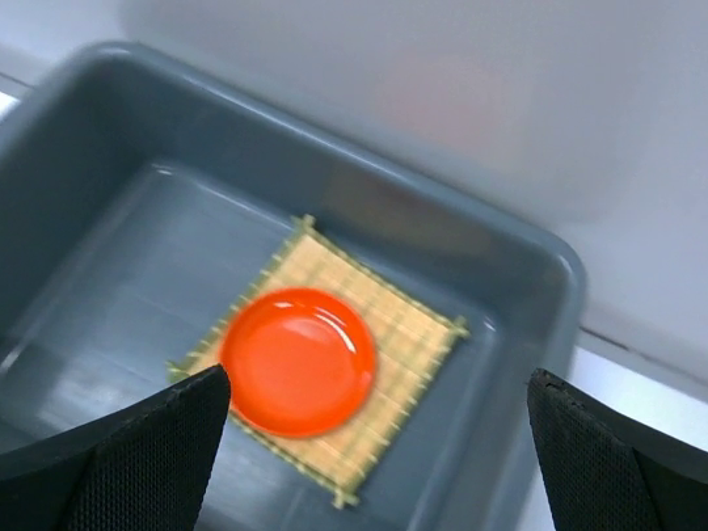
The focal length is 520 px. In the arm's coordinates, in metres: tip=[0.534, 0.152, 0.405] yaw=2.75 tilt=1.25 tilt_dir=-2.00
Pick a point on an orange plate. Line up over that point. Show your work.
Orange plate: at (299, 353)
Where the gripper would land: (349, 472)
Gap right in the image: about -0.055 m
Gap up in the image: about 0.115 m
Image right, in the arm's axes = (cos(yaw), sin(yaw)) = (cos(2.75), sin(2.75)) = (-0.924, 0.382)
Image up, in the arm's axes = (-sin(yaw), cos(yaw)) = (-0.382, -0.924)
Move = gap right * image right + gap up * image up = -0.055 * (-0.924, 0.382) + 0.115 * (-0.382, -0.924) = (0.007, -0.127) m
Target = tip + move = (0.534, 0.152) + (0.007, -0.127) = (0.541, 0.025) m
Distance to move = sqrt(0.007^2 + (-0.127)^2) = 0.127 m
Lined up before moving (within 0.02 m)? 0.127 >= 0.02, so no
